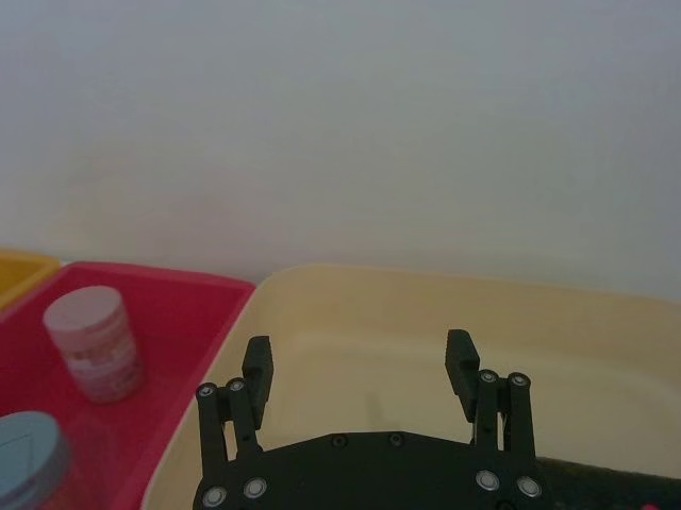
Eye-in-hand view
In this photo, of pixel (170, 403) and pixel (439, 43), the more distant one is pixel (170, 403).
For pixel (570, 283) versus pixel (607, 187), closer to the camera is pixel (607, 187).
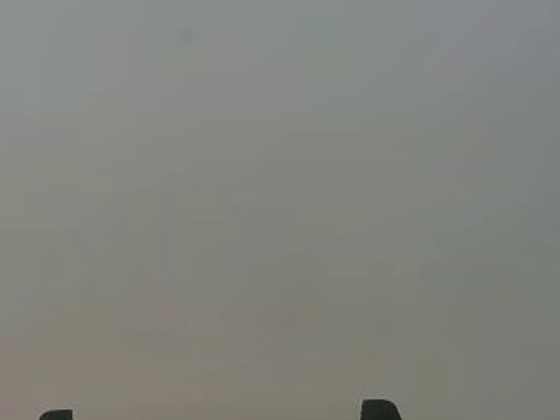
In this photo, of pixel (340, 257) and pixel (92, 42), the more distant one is pixel (340, 257).
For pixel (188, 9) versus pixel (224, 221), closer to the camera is pixel (188, 9).
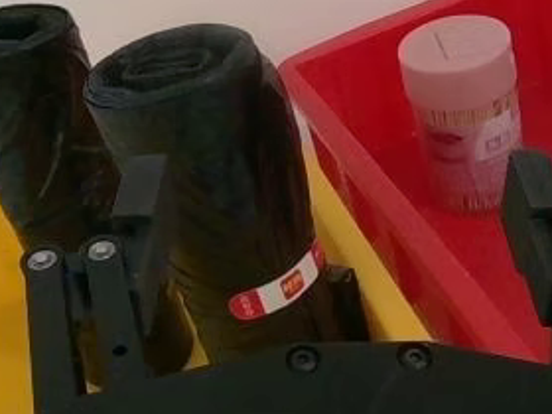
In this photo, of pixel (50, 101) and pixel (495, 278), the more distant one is pixel (495, 278).
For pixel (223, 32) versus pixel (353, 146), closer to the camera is pixel (223, 32).
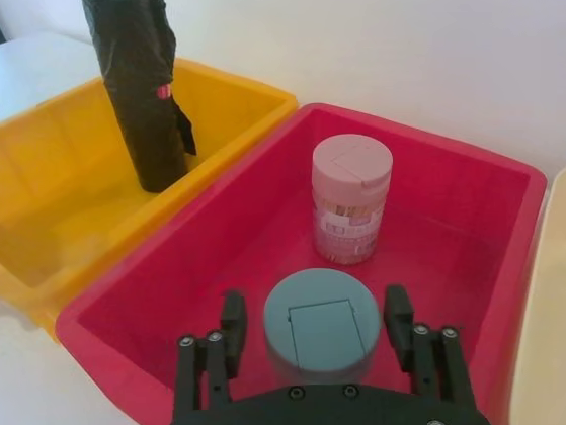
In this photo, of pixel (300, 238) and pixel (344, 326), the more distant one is pixel (300, 238).
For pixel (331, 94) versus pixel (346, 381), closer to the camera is pixel (346, 381).
